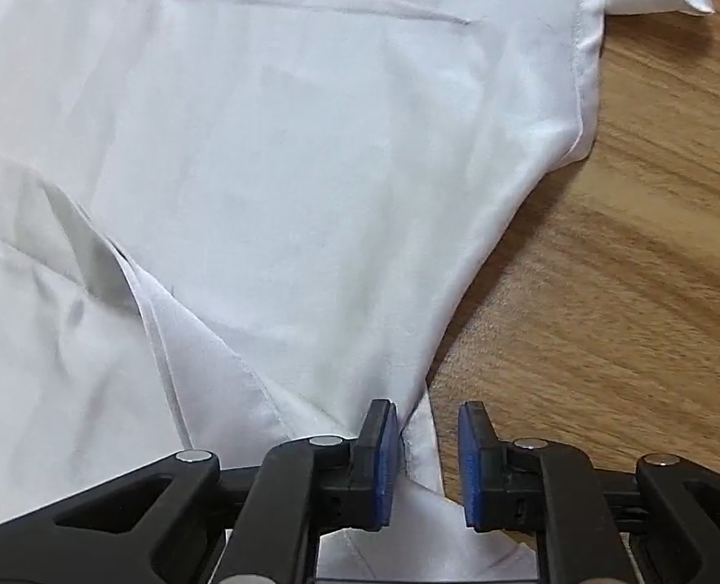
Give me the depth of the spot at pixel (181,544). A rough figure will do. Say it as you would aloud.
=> Seventy-four millimetres
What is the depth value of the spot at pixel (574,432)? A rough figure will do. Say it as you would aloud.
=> One hundred seventy-four millimetres
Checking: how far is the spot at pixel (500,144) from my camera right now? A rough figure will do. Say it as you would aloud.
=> Two hundred one millimetres
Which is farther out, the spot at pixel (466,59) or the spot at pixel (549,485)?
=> The spot at pixel (466,59)
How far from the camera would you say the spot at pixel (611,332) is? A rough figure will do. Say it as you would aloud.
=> One hundred eighty-two millimetres
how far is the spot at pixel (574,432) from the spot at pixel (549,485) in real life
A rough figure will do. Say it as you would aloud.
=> One hundred one millimetres
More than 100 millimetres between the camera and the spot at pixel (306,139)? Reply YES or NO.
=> YES
